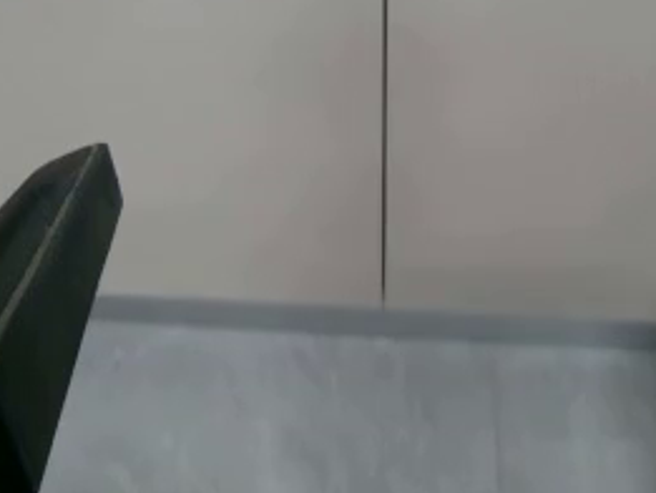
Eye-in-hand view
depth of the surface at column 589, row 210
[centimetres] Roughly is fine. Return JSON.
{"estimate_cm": 72}
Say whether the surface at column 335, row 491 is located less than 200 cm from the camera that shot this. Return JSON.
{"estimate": true}
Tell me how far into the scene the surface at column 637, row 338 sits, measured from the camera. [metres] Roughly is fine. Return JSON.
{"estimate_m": 0.94}
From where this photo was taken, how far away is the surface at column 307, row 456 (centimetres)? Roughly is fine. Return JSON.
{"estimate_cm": 88}
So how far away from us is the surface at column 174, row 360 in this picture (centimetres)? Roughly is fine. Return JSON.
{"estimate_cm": 98}
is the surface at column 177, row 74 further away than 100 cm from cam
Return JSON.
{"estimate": false}
